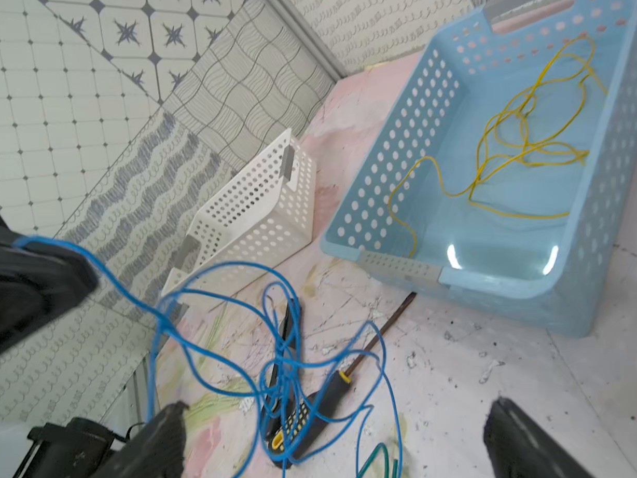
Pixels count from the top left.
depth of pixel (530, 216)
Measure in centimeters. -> Around 28.0 centimeters.
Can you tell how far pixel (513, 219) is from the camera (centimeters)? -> I'd estimate 29.0 centimeters.
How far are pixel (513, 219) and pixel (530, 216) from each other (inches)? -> Best guess: 0.5 inches.
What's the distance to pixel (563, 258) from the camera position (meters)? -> 0.167 meters or so.
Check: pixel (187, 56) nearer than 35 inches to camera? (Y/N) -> Y
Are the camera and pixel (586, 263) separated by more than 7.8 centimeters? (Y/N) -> Y
